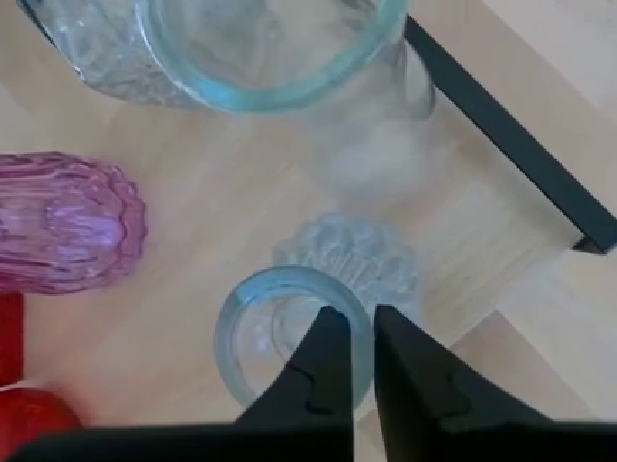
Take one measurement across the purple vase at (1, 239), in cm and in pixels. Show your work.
Physical size ≈ 5.5 cm
Endpoints: (1, 155), (1, 287)
Size in pixels = 287 - 155 = 132 px
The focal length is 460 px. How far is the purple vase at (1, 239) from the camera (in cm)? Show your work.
Depth = focal length * physical size / size in pixels = 460 * 5.5 / 132 = 19.2 cm
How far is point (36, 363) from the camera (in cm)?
25.7
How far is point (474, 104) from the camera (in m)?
0.17
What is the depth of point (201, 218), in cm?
23.3
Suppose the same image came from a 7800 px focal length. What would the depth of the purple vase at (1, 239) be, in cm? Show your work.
Depth = focal length * physical size / size in pixels = 7800 * 5.5 / 132 = 325.0 cm
